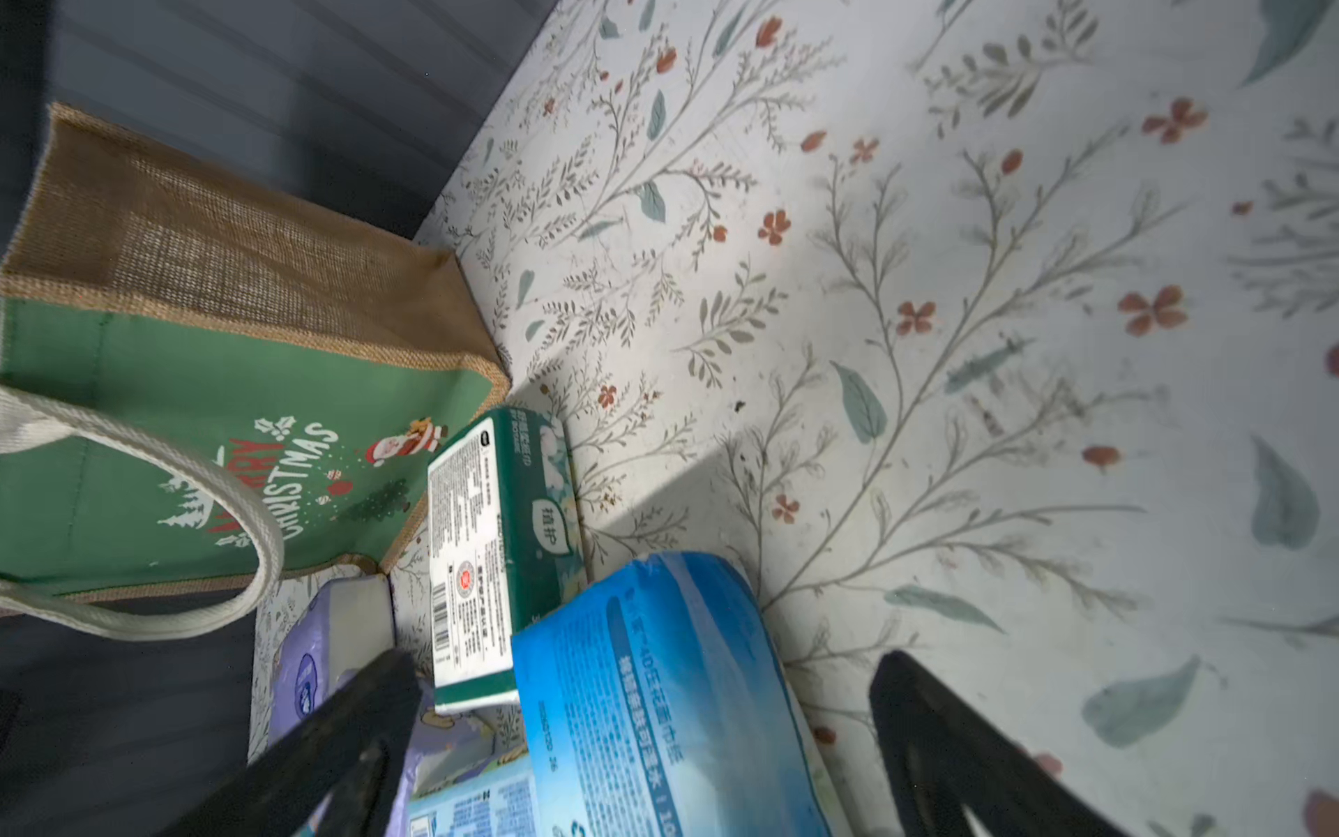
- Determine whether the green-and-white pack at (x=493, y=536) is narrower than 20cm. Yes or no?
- yes
